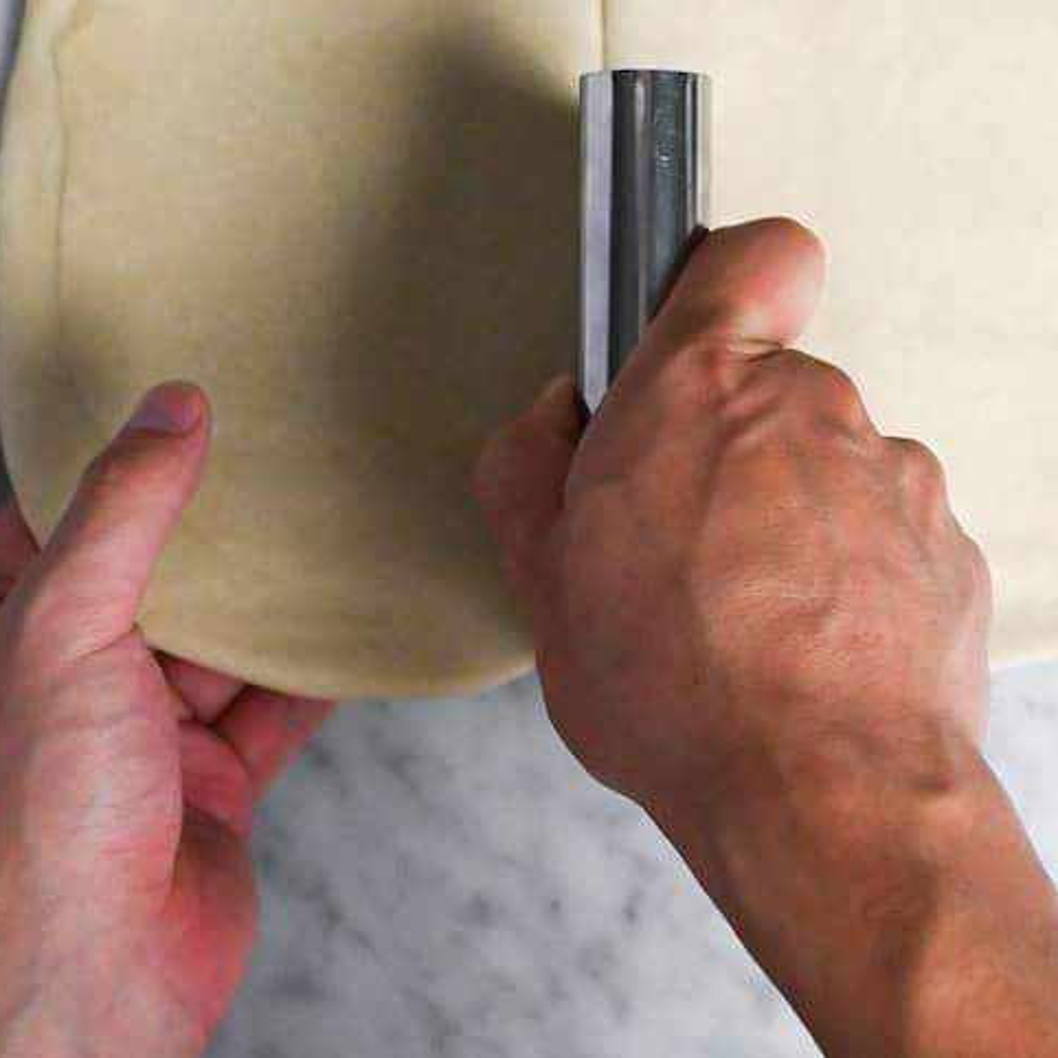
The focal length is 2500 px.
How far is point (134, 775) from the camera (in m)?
0.58
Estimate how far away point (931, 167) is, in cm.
61.6
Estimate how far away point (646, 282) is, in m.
0.55
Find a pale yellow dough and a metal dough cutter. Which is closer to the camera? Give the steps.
Pale yellow dough: pixel (429, 185), depth ~ 61.2 cm
Metal dough cutter: pixel (635, 207), depth ~ 55.3 cm
Comparison: 55.3 < 61.2
Closer: metal dough cutter
